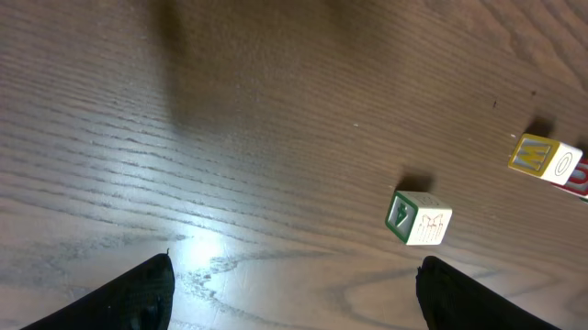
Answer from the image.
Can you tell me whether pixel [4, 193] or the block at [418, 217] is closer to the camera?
Looks like pixel [4, 193].
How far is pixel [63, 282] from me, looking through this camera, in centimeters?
The camera is 17.8 centimeters from pixel [63, 282].
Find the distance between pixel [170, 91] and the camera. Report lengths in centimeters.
Its depth is about 15.9 centimeters.
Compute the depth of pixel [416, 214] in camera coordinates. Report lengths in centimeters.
Its depth is about 20.1 centimeters.
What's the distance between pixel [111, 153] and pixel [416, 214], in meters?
Just about 0.190 meters.
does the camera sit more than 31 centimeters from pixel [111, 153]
Nope
